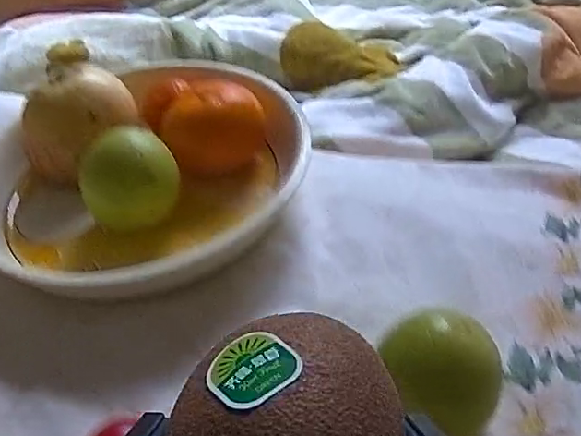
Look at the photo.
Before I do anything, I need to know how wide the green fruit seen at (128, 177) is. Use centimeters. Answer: about 5 centimeters
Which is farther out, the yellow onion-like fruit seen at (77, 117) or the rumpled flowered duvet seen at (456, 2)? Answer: the rumpled flowered duvet
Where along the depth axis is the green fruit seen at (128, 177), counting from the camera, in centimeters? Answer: about 33 centimeters
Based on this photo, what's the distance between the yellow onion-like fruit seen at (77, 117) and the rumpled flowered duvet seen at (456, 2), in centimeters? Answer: about 74 centimeters
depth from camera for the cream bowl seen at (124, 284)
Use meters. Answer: about 0.30 meters
